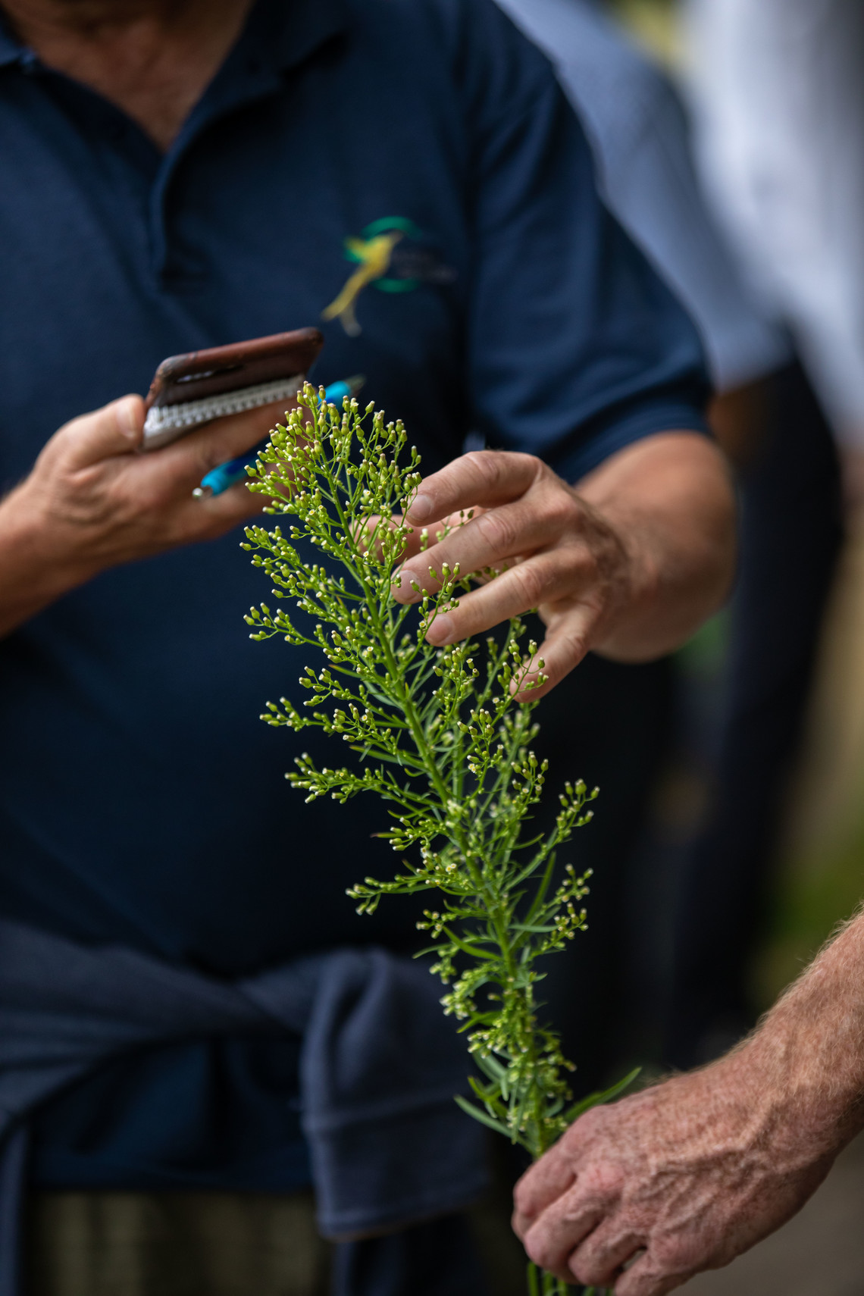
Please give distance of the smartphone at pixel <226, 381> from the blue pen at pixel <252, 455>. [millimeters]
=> About 133 millimeters.
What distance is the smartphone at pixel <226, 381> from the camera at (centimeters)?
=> About 105.7 centimeters.
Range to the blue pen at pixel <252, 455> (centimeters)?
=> About 118.7 centimeters.
